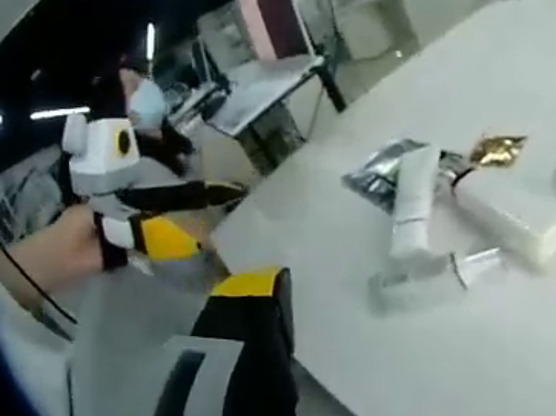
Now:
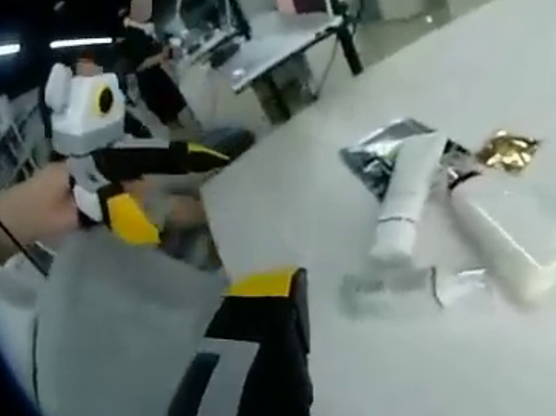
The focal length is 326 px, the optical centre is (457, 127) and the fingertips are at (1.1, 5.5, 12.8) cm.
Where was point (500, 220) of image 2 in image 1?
[502, 205]
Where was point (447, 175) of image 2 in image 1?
[447, 177]
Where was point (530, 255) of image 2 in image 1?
[534, 224]
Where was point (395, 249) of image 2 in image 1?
[412, 246]
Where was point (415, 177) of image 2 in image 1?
[419, 184]
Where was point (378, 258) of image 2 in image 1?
[398, 256]
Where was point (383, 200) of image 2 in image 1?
[392, 209]
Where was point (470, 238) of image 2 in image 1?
[477, 225]
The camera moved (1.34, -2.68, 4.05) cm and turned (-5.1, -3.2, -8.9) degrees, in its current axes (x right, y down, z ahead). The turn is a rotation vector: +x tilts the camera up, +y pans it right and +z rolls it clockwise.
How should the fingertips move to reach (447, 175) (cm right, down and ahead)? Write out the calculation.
In image 1: (447, 177)
Lens distortion: small
Corrected for the turn = (447, 177) rotated by (5.1, 3.2, 8.9) degrees = (460, 147)
Disparity in y = 147 − 175 = -28 px
Pixels from centre = 147 − 127 = 20 px
Depth = (focal length × move down − pixels from centre × move ahead) / disparity = (326 × (-2.68) − 20 × 4.05) / (-28) = (-873.68 − 81) / (-28) = -954.68 / (-28) = 34.1 cm
Right of the camera = (x − centre x) × depth / focal length = (447 − 457) × 34.1 / 326 = -1.0 cm
Down from the camera = (y − centre y) × depth / focal length = (175 − 127) × 34.1 / 326 = 5.0 cm
Offset = (right, down, depth) − fingertips = (-1.0, 5.0, 34.1) − (1.1, 5.5, 12.8) = (-2.1, -0.5, 21.3) cm
Between the fingers? no
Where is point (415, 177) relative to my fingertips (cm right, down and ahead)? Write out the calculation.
In image 1: (419, 184)
Lens distortion: small
Corrected for the turn = (419, 184) rotated by (5.1, 3.2, 8.9) degrees = (432, 149)
Disparity in y = 149 − 177 = -28 px
Pixels from centre = 149 − 127 = 22 px
Depth = (focal length × move down − pixels from centre × move ahead) / disparity = (326 × (-2.68) − 22 × 4.05) / (-28) = (-873.68 − 89.1) / (-28) = -962.78 / (-28) = 34.4 cm
Right of the camera = (x − centre x) × depth / focal length = (415 − 457) × 34.4 / 326 = -4.4 cm
Down from the camera = (y − centre y) × depth / focal length = (177 − 127) × 34.4 / 326 = 5.3 cm
Offset = (right, down, depth) − fingertips = (-4.4, 5.3, 34.4) − (1.1, 5.5, 12.8) = (-5.5, -0.2, 21.6) cm
Between the fingers? no
